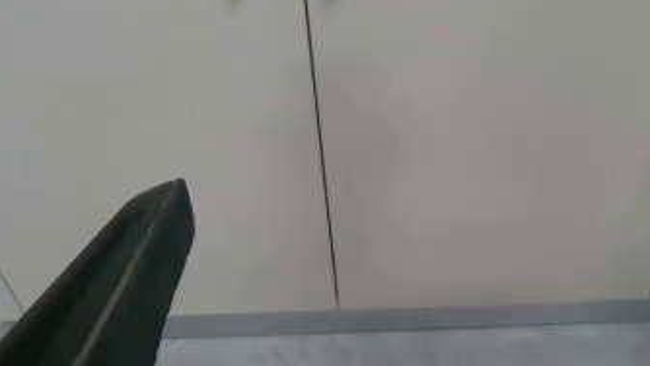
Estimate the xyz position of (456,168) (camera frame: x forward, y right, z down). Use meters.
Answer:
(0.693, 0.146, -0.016)

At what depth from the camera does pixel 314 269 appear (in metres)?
0.801

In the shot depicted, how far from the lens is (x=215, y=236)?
0.765 m

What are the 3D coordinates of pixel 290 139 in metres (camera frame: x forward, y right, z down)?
(0.674, -0.033, -0.045)

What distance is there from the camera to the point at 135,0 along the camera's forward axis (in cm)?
58.4

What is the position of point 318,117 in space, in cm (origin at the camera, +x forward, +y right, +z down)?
(65.8, -0.5, -6.6)

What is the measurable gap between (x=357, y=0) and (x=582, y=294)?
514mm

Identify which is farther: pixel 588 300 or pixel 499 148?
pixel 588 300

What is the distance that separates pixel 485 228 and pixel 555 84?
0.666ft

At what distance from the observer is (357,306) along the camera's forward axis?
2.773ft

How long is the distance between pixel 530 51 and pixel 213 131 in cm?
32.6

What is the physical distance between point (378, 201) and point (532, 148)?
0.181 m

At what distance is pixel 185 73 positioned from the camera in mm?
629

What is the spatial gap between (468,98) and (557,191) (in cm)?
17.3

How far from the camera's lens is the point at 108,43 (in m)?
0.610

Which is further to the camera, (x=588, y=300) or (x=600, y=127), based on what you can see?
(x=588, y=300)

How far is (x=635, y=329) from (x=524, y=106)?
476 millimetres

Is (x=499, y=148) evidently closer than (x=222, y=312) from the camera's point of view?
Yes

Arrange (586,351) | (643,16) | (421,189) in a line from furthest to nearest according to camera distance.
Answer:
(586,351) → (421,189) → (643,16)

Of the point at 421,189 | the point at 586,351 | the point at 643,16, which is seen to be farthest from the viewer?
the point at 586,351

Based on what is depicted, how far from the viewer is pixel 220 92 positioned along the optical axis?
640mm

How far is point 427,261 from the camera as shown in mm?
790

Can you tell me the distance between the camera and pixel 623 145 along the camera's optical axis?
66.7 centimetres
